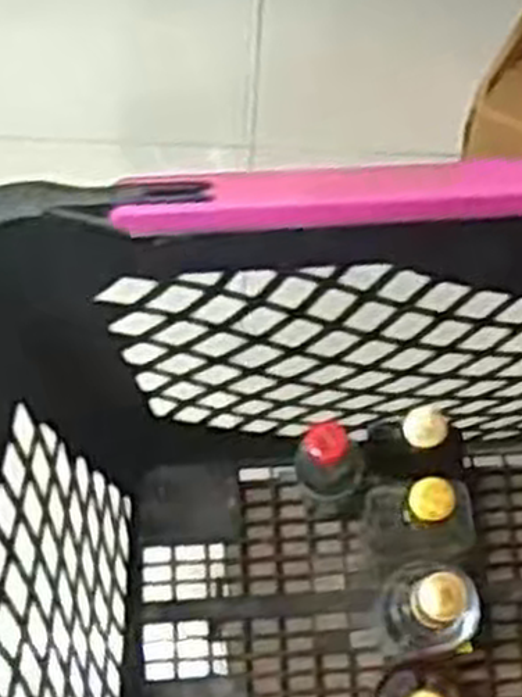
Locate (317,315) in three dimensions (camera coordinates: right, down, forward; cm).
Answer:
(3.6, -2.0, 70.0)

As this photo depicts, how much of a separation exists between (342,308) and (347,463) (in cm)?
20.8

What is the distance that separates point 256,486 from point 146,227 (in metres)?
0.45

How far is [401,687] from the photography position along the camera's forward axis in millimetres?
789

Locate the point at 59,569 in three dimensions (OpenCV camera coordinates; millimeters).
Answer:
(-138, 153, 765)

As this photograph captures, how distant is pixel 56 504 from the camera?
76.9 centimetres

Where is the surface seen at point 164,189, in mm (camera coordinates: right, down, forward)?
(-49, -81, 583)

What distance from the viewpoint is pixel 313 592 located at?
3.138ft

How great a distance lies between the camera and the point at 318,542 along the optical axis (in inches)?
38.13

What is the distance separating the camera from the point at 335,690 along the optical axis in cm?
92.9

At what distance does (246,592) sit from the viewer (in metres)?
0.96

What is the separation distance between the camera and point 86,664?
80.6 centimetres

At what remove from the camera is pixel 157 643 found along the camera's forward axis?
0.95 metres

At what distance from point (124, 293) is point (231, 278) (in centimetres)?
6.4

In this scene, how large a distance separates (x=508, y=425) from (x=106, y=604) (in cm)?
36.2

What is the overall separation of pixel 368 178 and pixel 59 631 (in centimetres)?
38.0

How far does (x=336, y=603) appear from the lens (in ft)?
3.12
